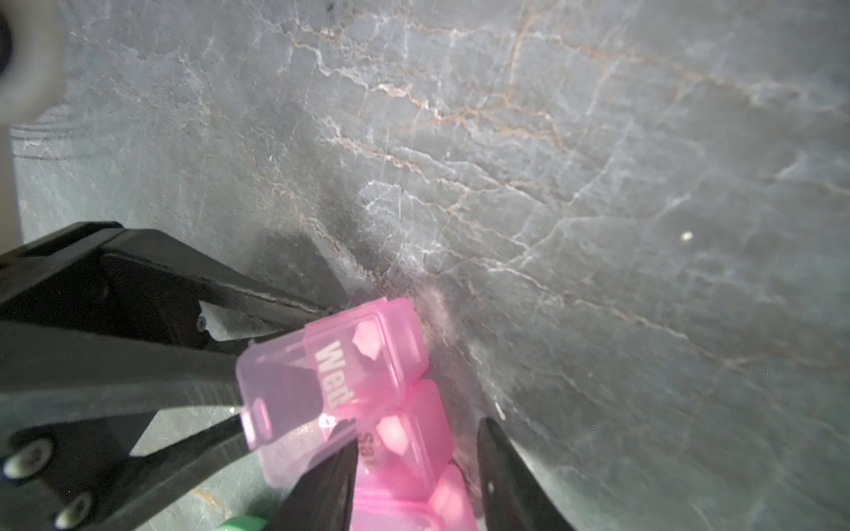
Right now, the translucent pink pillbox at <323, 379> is 36 mm from the gripper tips.
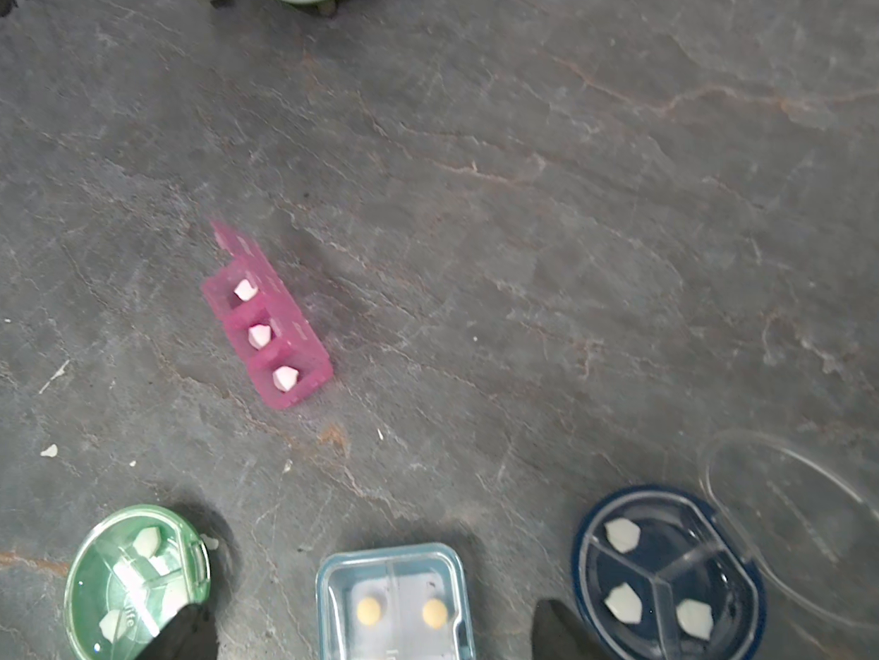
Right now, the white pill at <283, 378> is 181 mm from the gripper tips.
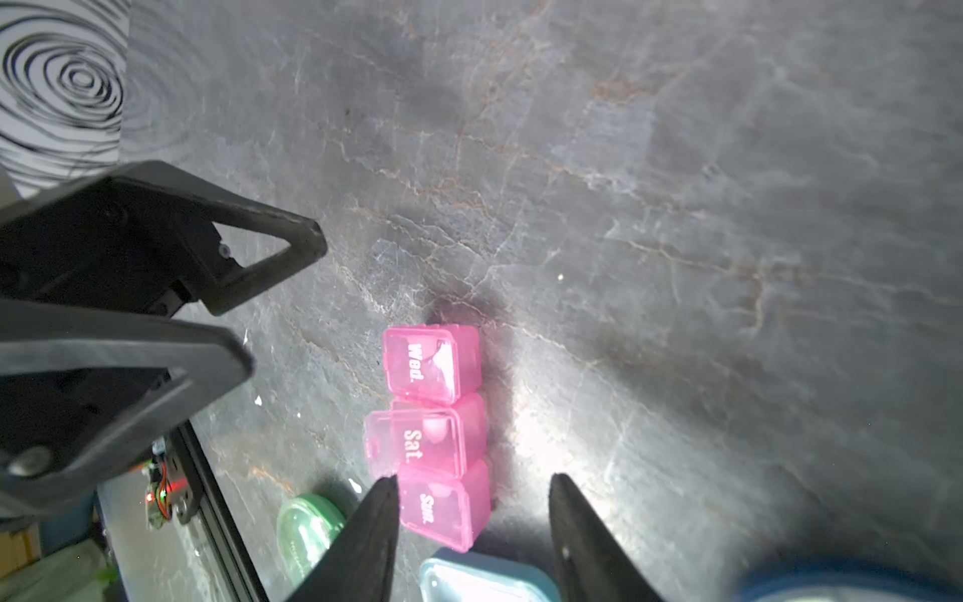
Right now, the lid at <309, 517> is 171 mm from the gripper tips.
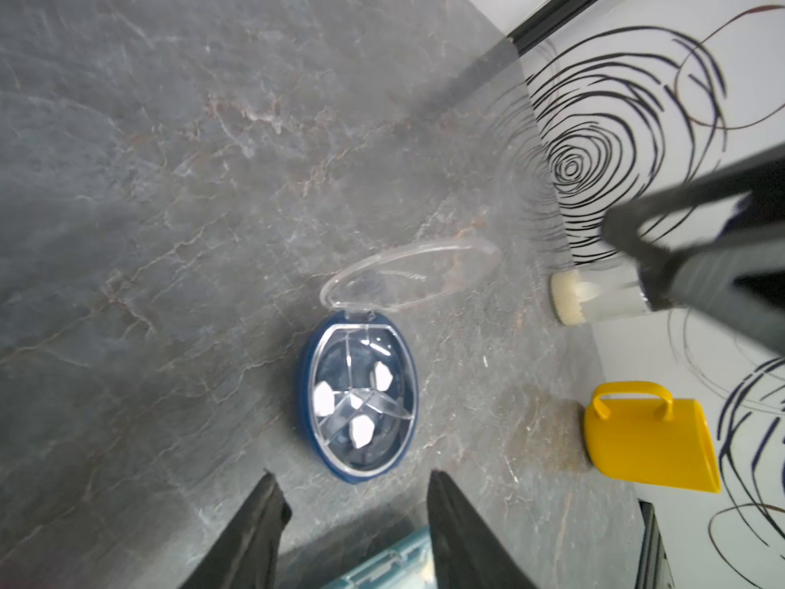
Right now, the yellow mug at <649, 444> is 388 mm from the gripper tips.
